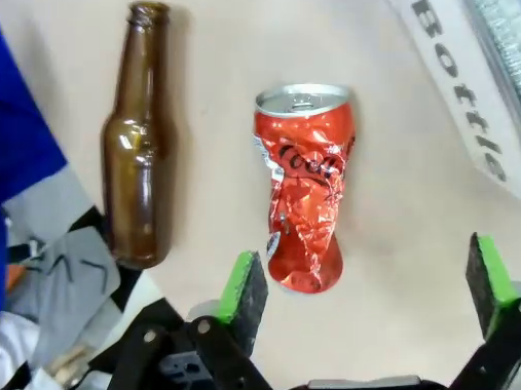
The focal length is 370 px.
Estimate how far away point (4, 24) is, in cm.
27.2
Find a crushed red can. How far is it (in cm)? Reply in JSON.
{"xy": [302, 121], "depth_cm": 17.7}
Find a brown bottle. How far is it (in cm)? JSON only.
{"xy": [136, 144], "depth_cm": 21.6}
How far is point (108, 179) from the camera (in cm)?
22.8
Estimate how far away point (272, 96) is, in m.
0.212
